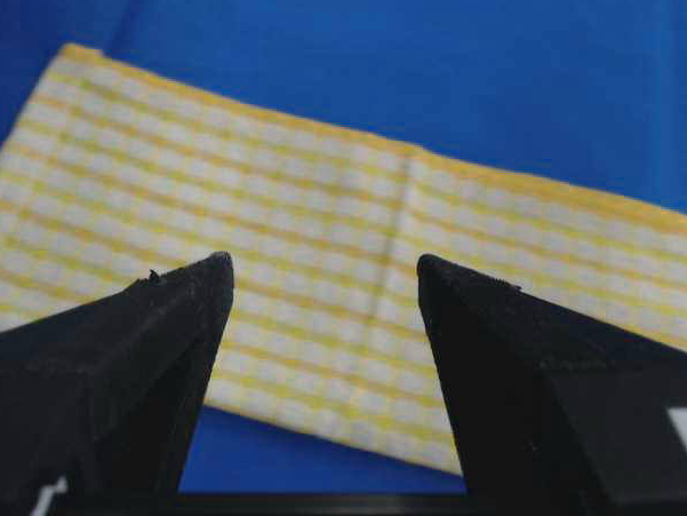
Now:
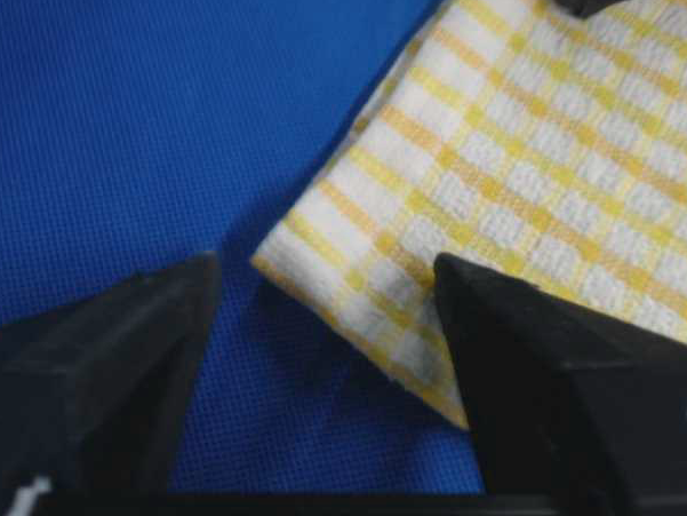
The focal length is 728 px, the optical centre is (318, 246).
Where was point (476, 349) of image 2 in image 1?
on the gripper
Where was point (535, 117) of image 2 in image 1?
[78, 178]
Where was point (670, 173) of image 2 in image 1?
[160, 190]
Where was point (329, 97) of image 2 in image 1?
out of view
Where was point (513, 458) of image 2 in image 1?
on the gripper
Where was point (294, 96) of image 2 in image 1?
out of view
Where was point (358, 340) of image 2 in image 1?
out of view
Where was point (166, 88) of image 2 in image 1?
out of view
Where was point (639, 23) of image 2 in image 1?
[137, 109]
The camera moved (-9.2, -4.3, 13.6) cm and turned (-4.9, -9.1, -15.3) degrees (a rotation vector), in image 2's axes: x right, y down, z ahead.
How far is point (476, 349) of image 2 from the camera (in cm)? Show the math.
In image 1: it moves with the camera, so can't triangulate
Depth ≈ 13.9 cm
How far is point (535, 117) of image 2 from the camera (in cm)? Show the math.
In image 1: (78, 178)
Lens distortion: small
Without the rotation = (78, 178) rotated by (4.9, 9.1, 15.3) degrees = (231, 74)
Parallax in x = 231 − 535 = -304 px
Pixels from centre = 231 − 318 = -87 px
Depth = (focal length × move right − pixels from centre × move ahead) / parallax = (728 × (-9.2) − (-87) × 13.6) / (-304) = (-6697.6 − (-1183.2)) / (-304) = -5514.4 / (-304) = 18.1 cm
